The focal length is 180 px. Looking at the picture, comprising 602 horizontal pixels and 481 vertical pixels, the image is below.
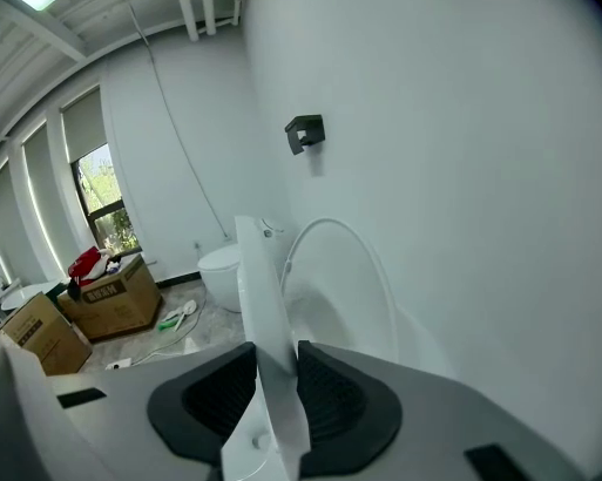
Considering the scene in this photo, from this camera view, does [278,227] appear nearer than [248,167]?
Yes

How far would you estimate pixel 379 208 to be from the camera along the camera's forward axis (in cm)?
50.2

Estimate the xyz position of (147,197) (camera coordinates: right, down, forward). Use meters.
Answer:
(-1.516, -0.471, 1.383)

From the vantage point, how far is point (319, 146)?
0.72 metres

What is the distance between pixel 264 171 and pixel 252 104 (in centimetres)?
68.8

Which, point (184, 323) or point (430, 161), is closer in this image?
point (430, 161)

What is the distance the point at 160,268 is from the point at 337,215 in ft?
6.51

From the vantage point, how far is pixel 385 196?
0.47 m

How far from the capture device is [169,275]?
1685 mm

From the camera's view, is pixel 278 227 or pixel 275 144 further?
pixel 275 144

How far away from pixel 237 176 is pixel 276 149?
57.3 centimetres

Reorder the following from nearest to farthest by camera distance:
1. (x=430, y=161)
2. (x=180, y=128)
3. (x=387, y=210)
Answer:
(x=430, y=161)
(x=387, y=210)
(x=180, y=128)

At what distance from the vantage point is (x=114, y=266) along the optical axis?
893 mm

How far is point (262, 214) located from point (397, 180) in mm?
1580

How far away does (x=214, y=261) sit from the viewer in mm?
1134

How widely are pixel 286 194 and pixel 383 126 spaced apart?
40.08 inches

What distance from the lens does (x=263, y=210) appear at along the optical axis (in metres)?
1.84

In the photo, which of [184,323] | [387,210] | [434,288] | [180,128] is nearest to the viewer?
[434,288]

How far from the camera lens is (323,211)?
863mm

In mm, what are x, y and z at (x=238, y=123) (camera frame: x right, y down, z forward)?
(-567, -1148, 1508)

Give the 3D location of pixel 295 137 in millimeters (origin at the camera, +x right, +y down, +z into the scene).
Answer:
(-16, -418, 679)

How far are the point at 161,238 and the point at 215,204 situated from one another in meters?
0.71

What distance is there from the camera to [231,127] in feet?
4.91
